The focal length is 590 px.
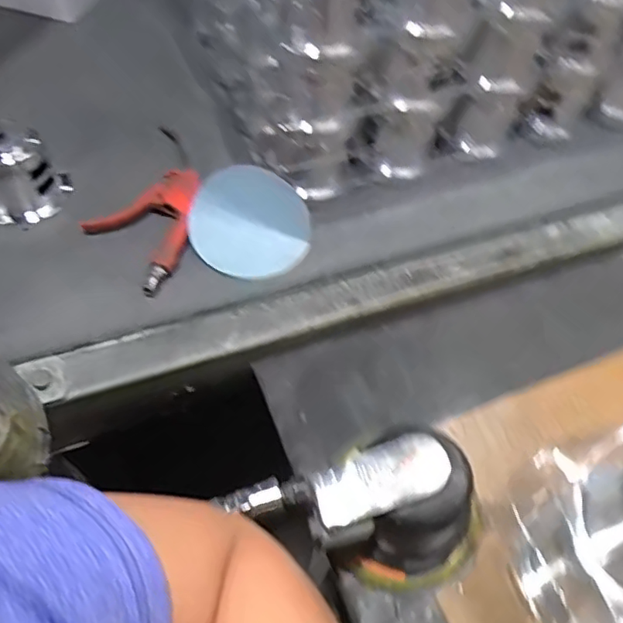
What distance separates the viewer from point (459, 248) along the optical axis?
1.942 ft

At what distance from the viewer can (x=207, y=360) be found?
0.503 meters

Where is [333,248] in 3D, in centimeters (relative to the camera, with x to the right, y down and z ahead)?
(2.2, -6.2, 57.8)

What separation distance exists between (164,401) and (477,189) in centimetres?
38.9

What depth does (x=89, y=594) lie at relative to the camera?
199mm

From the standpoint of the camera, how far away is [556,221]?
63.1 cm

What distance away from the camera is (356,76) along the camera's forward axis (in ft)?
1.765

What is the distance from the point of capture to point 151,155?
687 mm

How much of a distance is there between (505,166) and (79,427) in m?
0.509

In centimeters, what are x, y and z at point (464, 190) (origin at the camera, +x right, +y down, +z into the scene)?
(16.3, -12.8, 63.1)

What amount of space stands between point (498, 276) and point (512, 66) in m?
0.222

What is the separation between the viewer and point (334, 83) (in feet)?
1.737

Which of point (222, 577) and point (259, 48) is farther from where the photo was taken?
point (259, 48)

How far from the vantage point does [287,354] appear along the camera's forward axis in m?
0.517

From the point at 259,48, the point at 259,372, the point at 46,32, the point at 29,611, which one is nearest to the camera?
the point at 29,611

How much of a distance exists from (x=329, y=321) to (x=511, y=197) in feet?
0.857

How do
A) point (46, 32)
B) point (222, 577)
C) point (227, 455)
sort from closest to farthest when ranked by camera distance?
1. point (222, 577)
2. point (227, 455)
3. point (46, 32)

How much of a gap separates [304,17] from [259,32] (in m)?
0.129

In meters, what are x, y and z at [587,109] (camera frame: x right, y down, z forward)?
(0.332, -0.244, 0.714)

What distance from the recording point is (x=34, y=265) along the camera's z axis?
1.992 feet

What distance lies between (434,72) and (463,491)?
1.271ft

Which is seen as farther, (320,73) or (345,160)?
(345,160)

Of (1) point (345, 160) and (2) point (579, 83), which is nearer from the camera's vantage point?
(1) point (345, 160)
